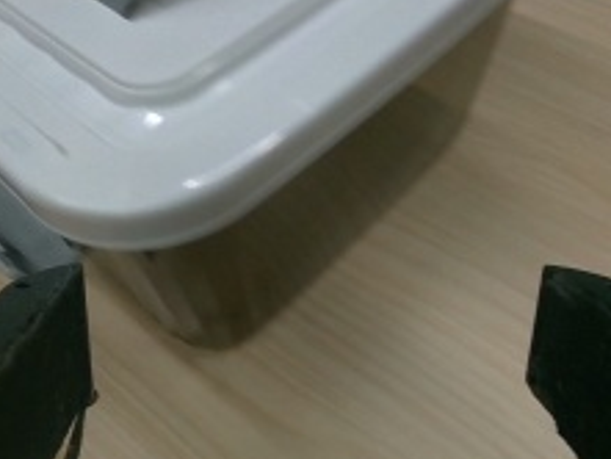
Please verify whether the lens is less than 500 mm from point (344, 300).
yes
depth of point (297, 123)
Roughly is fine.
roughly 160 mm
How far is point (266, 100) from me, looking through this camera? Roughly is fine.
roughly 164 mm
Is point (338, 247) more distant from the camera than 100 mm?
yes
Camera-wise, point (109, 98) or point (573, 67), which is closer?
point (109, 98)
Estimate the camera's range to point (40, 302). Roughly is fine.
roughly 78 mm
